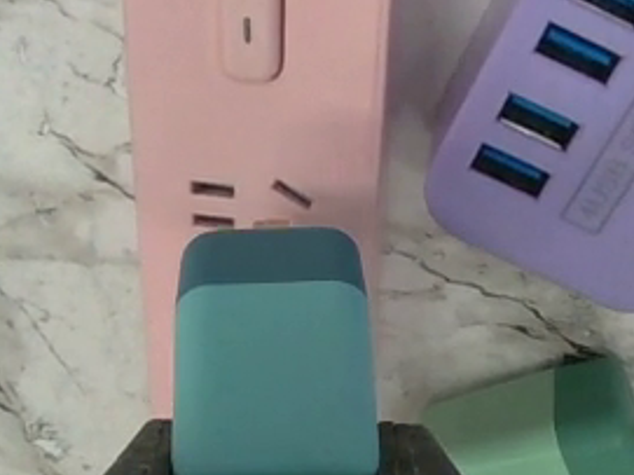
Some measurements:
**Question:** Report the depth value at the point at x=431, y=366. Give it in centimeters. Answer in JSON.
**Answer:** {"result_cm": 22.3}

**Question:** Report the depth value at the point at x=569, y=195. Give it in centimeters. Answer in JSON.
**Answer:** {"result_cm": 16.6}

**Question:** Report the depth value at the point at x=515, y=251. Give it in centimeters. Answer in JSON.
**Answer:** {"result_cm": 17.3}

**Question:** Report the depth value at the point at x=508, y=422. Give it in centimeters. Answer in JSON.
**Answer:** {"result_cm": 20.4}

**Question:** Report the depth value at the point at x=492, y=401. Give it in centimeters. Answer in JSON.
**Answer:** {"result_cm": 21.2}

